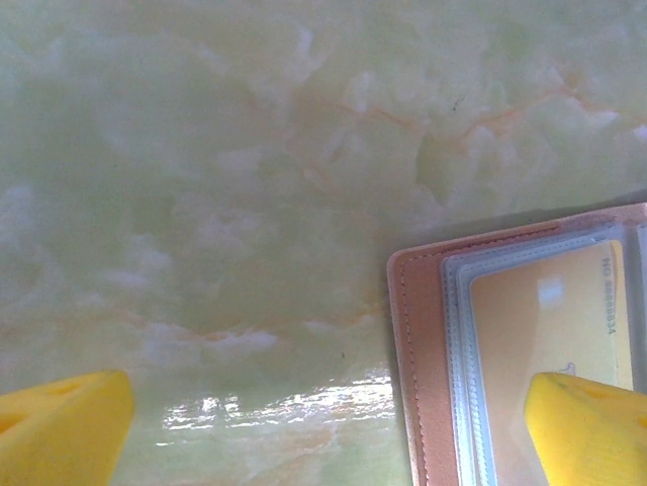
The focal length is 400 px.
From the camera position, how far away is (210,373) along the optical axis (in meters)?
0.107

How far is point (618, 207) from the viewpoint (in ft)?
0.445

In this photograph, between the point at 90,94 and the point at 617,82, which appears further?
the point at 617,82

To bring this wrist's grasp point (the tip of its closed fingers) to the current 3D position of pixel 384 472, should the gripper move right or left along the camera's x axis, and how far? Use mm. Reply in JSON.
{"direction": "right", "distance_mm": 18}

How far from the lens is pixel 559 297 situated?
128mm

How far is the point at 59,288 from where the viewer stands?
3.80 inches

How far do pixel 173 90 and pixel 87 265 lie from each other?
4.8 centimetres

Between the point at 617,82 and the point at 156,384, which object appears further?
the point at 617,82

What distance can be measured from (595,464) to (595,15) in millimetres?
132

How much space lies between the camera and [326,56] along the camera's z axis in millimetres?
108

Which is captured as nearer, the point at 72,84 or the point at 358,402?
the point at 72,84

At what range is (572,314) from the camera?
0.428ft

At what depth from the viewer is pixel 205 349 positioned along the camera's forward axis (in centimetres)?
10.6

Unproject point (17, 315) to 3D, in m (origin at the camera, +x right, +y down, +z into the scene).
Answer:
(-0.074, 0.018, 0.095)

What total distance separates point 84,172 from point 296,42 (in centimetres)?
6.3

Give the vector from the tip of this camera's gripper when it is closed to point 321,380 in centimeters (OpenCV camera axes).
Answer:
(-0.2, 1.0, 2.0)

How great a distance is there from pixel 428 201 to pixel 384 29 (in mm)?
50

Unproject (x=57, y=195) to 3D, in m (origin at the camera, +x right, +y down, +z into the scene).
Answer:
(-0.064, -0.011, 0.095)

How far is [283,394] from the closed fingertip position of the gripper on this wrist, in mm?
26

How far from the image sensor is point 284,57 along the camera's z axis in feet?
0.344

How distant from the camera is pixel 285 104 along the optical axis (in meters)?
0.106

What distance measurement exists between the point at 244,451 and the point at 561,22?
0.162 metres

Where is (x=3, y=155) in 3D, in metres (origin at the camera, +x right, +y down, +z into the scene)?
(-0.074, -0.020, 0.091)

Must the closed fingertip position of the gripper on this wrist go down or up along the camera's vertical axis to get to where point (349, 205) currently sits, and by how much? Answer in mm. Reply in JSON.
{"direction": "up", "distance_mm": 40}

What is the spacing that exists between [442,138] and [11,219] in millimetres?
115
